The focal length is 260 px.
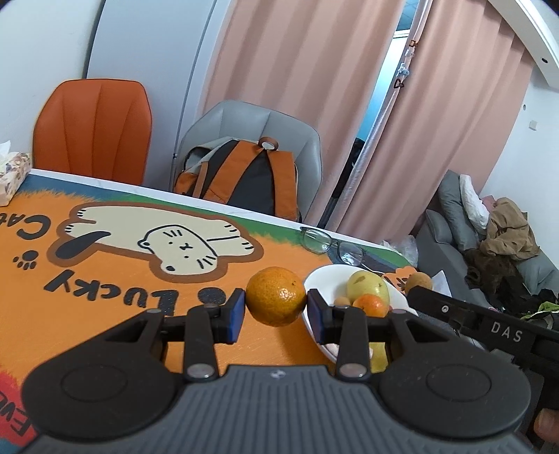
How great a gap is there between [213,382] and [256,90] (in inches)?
59.21

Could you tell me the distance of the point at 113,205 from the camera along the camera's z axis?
39.2cm

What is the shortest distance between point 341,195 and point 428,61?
3.809 ft

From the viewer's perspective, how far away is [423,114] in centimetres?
142.2

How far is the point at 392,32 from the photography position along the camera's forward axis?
3.629ft

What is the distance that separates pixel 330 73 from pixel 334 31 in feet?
0.887

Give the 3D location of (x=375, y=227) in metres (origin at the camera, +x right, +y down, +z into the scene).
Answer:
(0.775, -0.042, 1.939)

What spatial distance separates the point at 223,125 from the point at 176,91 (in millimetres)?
299

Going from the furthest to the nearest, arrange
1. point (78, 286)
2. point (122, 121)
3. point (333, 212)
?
point (333, 212), point (122, 121), point (78, 286)

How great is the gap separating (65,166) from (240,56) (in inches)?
40.99

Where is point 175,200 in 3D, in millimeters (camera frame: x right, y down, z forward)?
(-195, -63, 473)

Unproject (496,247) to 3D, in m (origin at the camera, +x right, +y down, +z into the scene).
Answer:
(1.613, 0.109, 1.399)

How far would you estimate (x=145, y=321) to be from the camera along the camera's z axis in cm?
8.6

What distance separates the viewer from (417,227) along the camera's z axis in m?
2.032

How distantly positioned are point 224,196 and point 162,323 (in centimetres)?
61.8

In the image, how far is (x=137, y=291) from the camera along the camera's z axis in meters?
0.280

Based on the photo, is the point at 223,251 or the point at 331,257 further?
the point at 331,257

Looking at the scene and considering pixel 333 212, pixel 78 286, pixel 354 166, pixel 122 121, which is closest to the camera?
pixel 78 286

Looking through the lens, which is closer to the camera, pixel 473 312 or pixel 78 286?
pixel 473 312

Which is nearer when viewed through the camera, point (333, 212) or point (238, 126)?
point (238, 126)

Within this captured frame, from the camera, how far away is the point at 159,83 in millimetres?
815

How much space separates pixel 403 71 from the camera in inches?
48.46

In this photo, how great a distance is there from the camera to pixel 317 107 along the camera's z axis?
54.95 inches
